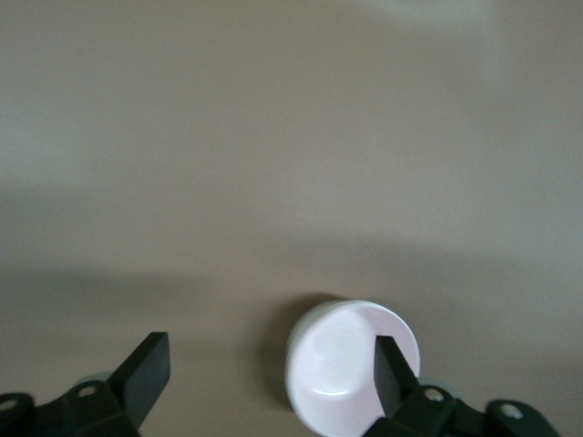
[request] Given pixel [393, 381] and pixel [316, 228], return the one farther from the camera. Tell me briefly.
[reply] Pixel [316, 228], I'd say.
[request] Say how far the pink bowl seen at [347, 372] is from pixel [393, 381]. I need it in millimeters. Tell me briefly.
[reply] Roughly 220 mm in a straight line.
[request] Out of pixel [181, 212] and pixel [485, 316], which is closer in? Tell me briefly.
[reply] Pixel [181, 212] is closer to the camera.
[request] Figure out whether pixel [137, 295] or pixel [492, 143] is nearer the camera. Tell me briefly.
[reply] Pixel [137, 295] is closer to the camera.
